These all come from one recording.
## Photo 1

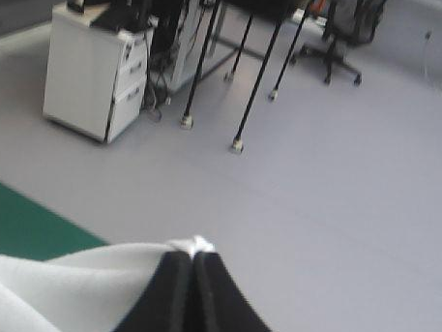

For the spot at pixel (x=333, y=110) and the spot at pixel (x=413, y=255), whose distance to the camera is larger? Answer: The spot at pixel (x=333, y=110).
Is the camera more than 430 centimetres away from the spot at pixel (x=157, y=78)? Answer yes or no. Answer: No.
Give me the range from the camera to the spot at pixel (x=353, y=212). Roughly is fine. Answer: 200 centimetres.
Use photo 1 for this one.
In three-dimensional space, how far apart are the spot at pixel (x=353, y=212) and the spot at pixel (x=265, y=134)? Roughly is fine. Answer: 57 centimetres.
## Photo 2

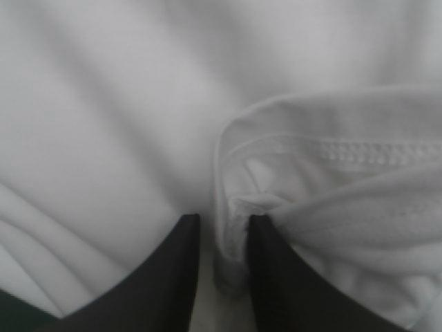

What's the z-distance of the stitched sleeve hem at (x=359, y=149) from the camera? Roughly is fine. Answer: 11 centimetres.
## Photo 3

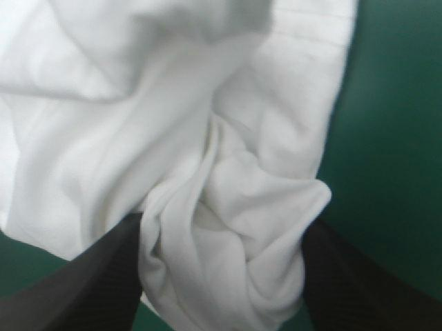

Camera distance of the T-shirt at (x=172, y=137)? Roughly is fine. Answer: 11 centimetres.
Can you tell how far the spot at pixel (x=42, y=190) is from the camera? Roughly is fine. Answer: 15 centimetres.
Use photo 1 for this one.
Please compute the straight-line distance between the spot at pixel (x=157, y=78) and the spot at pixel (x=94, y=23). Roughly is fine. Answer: 59 centimetres.
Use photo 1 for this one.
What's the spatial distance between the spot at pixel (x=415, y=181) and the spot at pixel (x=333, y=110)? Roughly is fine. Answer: 64 centimetres.
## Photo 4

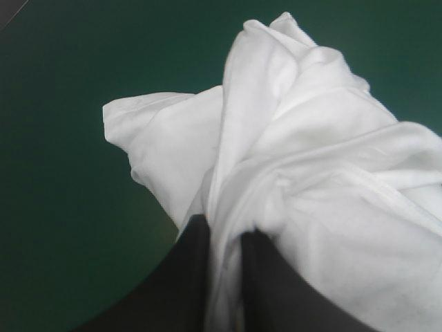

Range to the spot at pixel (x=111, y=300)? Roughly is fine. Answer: 26 centimetres.
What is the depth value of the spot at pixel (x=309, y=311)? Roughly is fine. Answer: 7 centimetres.
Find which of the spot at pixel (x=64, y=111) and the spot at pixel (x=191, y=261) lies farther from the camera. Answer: The spot at pixel (x=64, y=111).
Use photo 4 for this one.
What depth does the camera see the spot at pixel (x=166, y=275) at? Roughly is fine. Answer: 8 centimetres.
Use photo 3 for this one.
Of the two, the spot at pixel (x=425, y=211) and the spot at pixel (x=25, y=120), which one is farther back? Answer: The spot at pixel (x=25, y=120).
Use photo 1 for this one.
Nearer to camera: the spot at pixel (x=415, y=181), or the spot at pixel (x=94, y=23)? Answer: The spot at pixel (x=94, y=23).
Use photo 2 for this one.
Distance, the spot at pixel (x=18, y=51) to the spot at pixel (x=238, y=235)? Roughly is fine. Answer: 11 centimetres.
